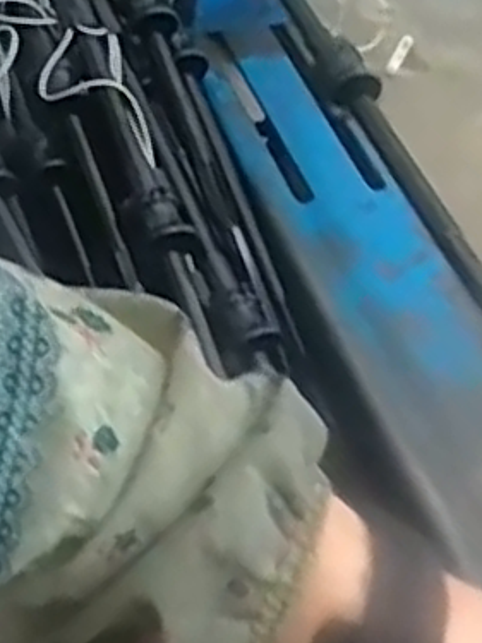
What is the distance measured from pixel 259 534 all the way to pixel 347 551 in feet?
0.098

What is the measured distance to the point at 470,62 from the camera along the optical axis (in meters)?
0.728

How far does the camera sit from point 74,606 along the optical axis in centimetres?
26.9

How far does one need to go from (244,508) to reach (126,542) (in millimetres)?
30

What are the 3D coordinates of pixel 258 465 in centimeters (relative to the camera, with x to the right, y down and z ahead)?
(0.4, 3.5, 27.6)

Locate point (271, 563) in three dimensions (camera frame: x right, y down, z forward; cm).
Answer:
(0.7, 5.9, 27.6)

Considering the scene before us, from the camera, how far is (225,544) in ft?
0.885

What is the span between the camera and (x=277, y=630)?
0.281 metres

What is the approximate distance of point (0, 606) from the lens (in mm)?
270

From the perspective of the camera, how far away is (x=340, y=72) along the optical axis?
0.560m

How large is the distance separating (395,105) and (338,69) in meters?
0.136

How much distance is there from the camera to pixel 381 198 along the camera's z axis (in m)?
0.532

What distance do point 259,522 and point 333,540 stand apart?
0.025 metres

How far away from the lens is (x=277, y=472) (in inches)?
11.00

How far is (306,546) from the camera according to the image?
11.10 inches

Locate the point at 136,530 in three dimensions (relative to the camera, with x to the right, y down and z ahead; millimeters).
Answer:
(-25, 49, 263)
